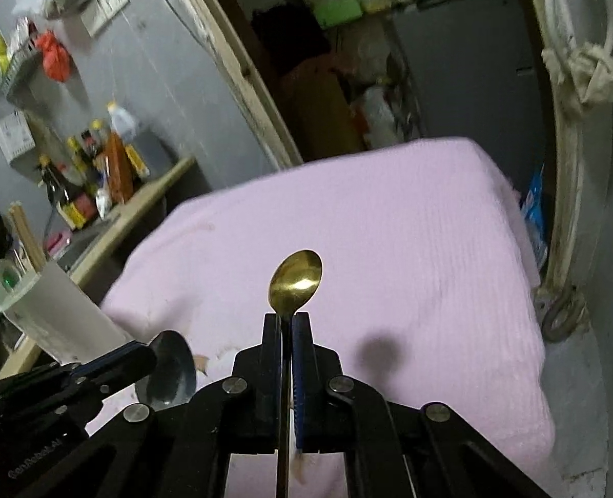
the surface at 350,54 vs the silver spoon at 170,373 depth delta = 55 inches.
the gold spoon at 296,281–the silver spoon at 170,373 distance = 4 inches.
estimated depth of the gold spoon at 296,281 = 5 inches.
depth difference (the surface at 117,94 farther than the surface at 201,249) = 13 inches.
